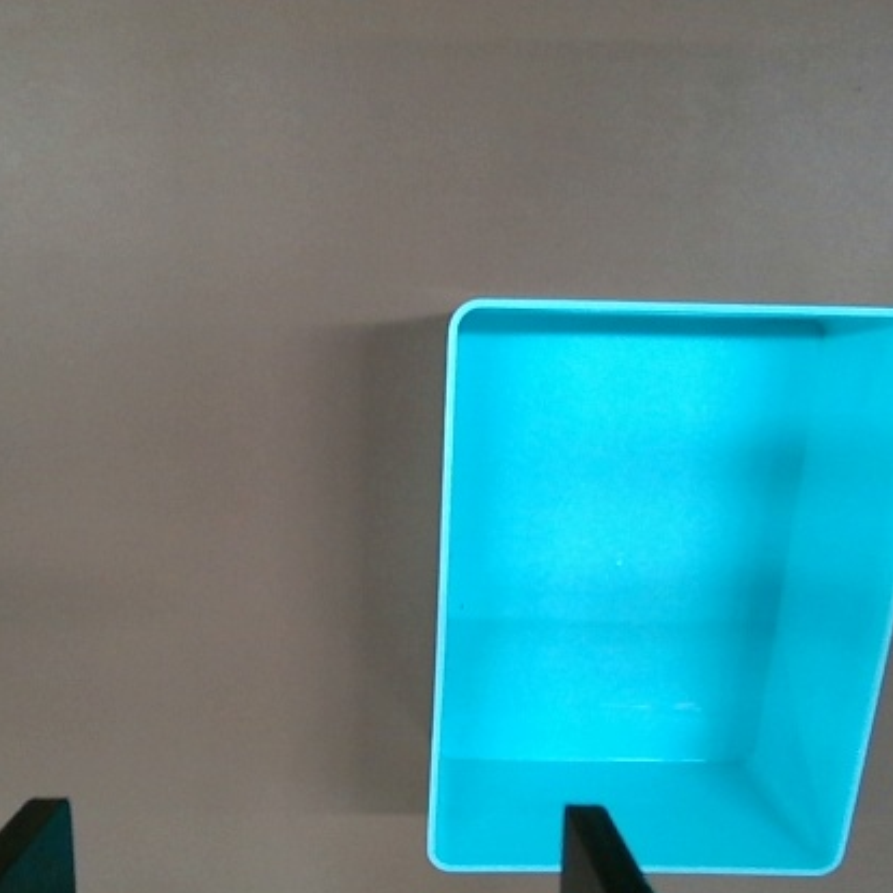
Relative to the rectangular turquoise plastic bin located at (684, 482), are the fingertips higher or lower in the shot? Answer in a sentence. In the shot, the fingertips appear lower than the rectangular turquoise plastic bin located at (684, 482).
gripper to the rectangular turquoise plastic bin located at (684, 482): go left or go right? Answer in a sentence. Compared with the jaws, the rectangular turquoise plastic bin located at (684, 482) is off to the right.
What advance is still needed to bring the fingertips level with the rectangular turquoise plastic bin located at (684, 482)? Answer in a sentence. To be level with the rectangular turquoise plastic bin located at (684, 482), the gripper must still advance 0.353 meters.
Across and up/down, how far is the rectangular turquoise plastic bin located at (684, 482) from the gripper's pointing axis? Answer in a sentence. The in-plane displacement from the gripper axis to the rectangular turquoise plastic bin located at (684, 482) amounts to 0.201 meters right and 0.042 meters up.
